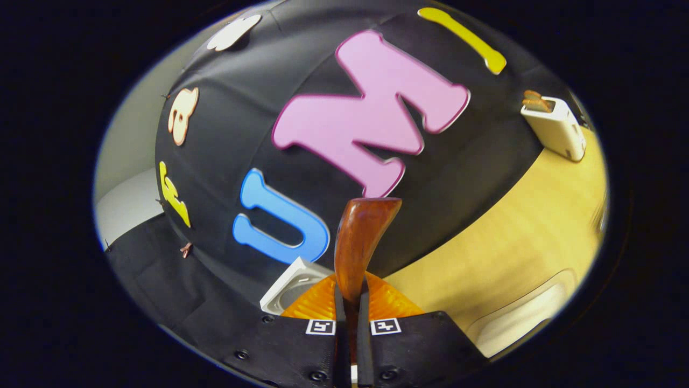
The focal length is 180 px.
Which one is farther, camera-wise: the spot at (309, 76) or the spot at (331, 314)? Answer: the spot at (309, 76)
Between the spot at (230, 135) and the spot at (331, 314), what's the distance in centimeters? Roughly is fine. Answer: 46cm
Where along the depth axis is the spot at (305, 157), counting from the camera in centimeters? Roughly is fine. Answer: 34cm
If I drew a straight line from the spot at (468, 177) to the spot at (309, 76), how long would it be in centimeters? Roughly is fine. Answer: 44cm
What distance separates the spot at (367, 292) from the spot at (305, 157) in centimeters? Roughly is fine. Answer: 31cm
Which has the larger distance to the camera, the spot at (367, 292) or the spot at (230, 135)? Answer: the spot at (230, 135)
